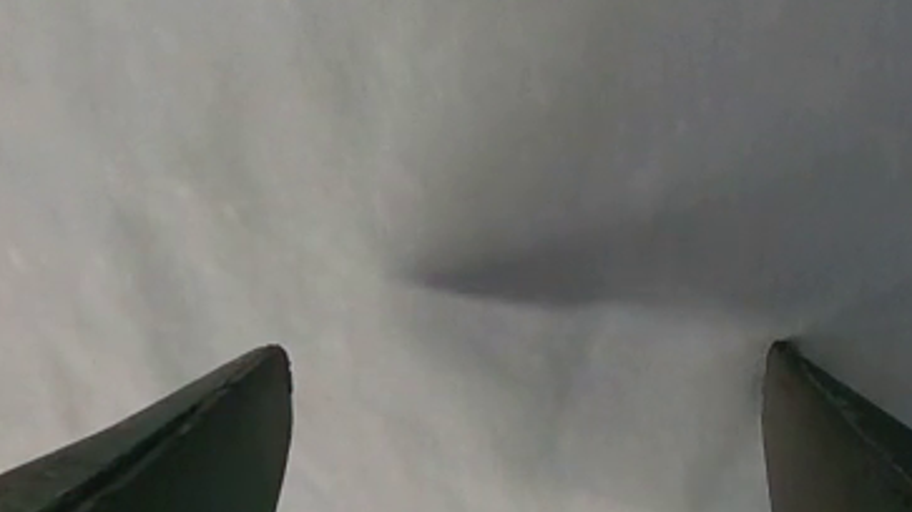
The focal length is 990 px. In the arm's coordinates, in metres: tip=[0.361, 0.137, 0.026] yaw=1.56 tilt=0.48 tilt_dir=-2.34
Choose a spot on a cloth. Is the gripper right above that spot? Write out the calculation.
Cloth: at (513, 33)
Where the gripper would land: (554, 322)
Offset right in the image ≈ -0.005 m
Offset up in the image ≈ 0.048 m
Image right, in the arm's axes = (cos(yaw), sin(yaw)) = (cos(1.56), sin(1.56)) = (0.011, 1.000)
Image up, in the arm's axes = (-sin(yaw), cos(yaw)) = (-1.000, 0.011)
Move = offset right × image right + offset up × image up = -0.005 × (0.011, 1.000) + 0.048 × (-1.000, 0.011) = (-0.048, -0.004) m
Goal = tip + move = (0.361, 0.137) + (-0.048, -0.004) = (0.313, 0.133) m
Length of the move = √((-0.048)² + (-0.004)²) = 0.048 m
Lined up (within 0.02 m)? 0.048 ≥ 0.02, so no
